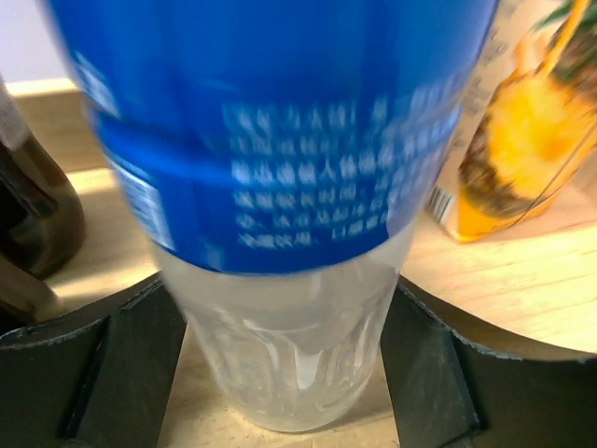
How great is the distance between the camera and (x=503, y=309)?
0.535ft

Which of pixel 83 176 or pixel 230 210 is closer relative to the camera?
pixel 230 210

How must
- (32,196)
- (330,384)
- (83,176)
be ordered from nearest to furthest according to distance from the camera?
(330,384) < (32,196) < (83,176)

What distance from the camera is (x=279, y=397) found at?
11.2 centimetres

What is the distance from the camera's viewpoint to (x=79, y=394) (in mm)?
72

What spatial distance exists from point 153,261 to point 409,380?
13.0 cm

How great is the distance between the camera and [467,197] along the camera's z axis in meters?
0.174

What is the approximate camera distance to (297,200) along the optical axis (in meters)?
0.055

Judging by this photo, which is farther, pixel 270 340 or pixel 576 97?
pixel 576 97

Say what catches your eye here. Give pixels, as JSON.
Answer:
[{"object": "blue-labelled bottle", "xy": [280, 140]}]

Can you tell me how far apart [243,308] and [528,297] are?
0.486 feet

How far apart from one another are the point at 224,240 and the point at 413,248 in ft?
0.474

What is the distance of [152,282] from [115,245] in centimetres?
8.4

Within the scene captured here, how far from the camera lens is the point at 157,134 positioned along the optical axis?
0.166 ft

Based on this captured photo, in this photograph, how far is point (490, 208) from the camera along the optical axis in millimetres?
172

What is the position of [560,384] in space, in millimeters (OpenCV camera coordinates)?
(34, 20, 47)

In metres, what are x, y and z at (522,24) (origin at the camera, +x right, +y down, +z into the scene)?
(0.080, -0.071, 0.127)

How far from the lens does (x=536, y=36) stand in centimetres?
12.5
